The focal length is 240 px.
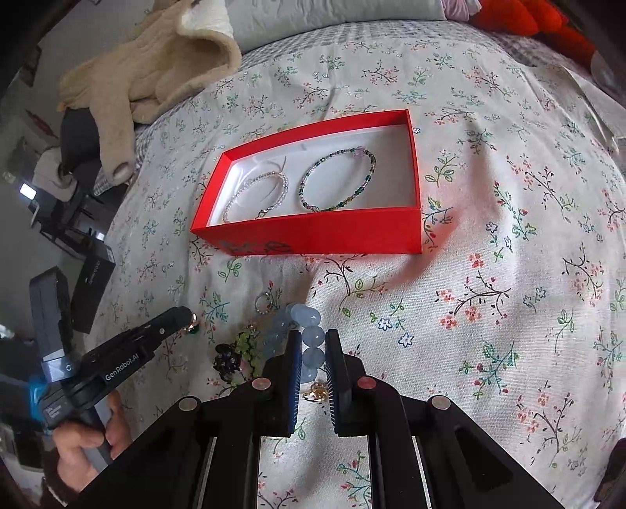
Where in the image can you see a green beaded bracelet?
(338, 179)

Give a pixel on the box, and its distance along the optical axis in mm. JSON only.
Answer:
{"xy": [313, 231], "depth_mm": 153}

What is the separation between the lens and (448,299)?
13.9 cm

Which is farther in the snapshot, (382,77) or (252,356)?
(382,77)

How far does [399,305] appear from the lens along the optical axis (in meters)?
0.145

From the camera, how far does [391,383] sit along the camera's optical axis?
0.138 m

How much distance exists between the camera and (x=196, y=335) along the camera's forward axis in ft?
0.706

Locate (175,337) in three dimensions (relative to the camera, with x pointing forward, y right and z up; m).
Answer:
(0.226, -0.150, -0.067)

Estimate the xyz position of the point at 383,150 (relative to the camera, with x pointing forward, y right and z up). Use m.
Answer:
(0.149, 0.048, 0.088)

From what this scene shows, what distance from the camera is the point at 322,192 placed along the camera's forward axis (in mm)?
166

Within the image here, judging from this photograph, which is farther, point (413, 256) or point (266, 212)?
point (266, 212)

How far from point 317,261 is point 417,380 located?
109 mm

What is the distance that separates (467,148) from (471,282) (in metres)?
0.133

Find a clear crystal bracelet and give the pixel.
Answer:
(256, 195)

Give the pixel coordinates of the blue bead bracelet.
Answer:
(309,337)

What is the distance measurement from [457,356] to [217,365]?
182 mm

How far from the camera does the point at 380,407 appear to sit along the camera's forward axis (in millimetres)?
64

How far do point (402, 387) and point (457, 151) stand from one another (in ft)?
0.666

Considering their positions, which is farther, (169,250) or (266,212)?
(169,250)

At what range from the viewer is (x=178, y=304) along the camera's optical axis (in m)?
0.239

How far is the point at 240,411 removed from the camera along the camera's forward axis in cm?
6.2
